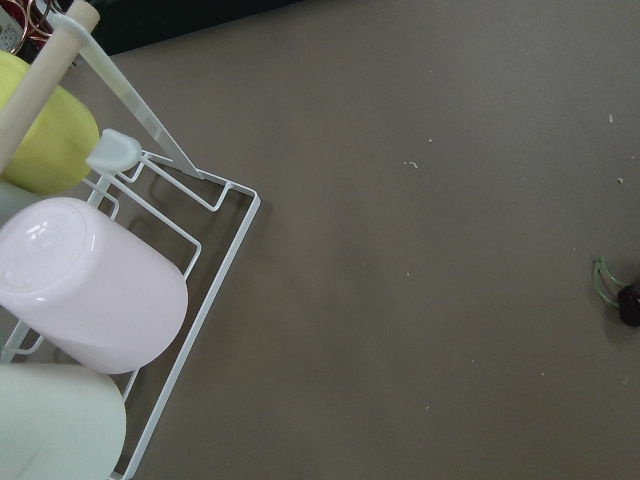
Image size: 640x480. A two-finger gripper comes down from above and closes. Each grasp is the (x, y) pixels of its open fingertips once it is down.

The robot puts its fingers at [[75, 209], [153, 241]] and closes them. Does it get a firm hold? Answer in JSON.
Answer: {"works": false, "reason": "misses"}

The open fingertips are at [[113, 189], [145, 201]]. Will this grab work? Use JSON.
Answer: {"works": false, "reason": "too_narrow"}

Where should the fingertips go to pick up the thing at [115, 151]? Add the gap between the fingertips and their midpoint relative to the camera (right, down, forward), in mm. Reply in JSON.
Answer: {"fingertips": [[93, 179], [166, 211]], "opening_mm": 46, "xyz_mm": [-101, -25, 246]}

